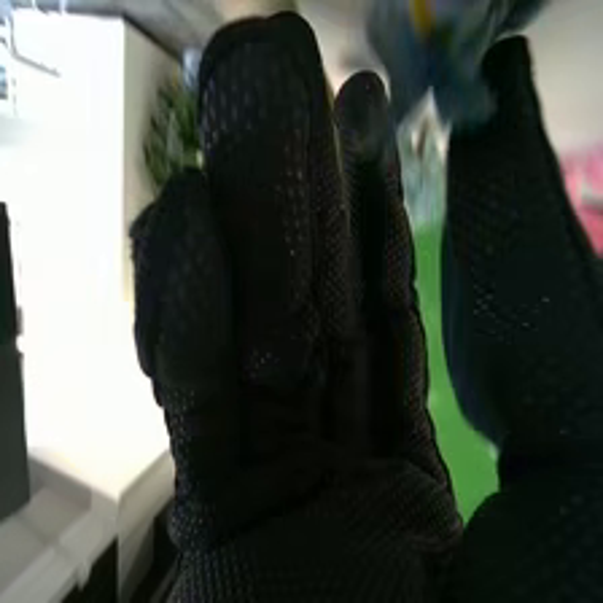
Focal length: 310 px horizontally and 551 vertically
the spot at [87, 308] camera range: 2.6 m.
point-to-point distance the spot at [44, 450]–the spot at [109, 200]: 1.5 m.
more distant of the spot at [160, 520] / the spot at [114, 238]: The spot at [160, 520].
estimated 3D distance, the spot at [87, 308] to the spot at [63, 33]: 1.2 m.
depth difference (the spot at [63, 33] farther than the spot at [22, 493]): 1.8 m.
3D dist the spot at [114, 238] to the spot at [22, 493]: 2.2 m.
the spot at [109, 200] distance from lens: 2.5 m.
